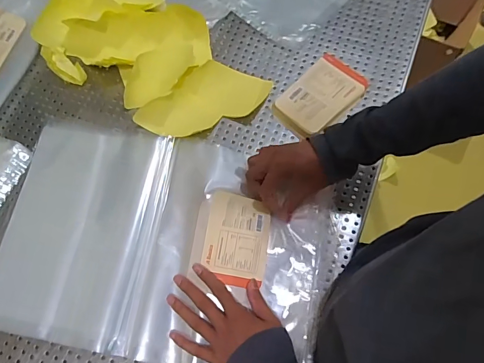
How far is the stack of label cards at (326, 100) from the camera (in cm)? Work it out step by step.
Edge pixels: (287, 128), (351, 68)
Actual span ≈ 14.0 cm
Span in the image = √((351 − 287)² + (128 − 68)²) = 88 px
Focal length ≈ 370 px
Distance from the camera = focal length × actual span ÷ span in the image = 370 × 14.0 ÷ 88 = 58.9 cm
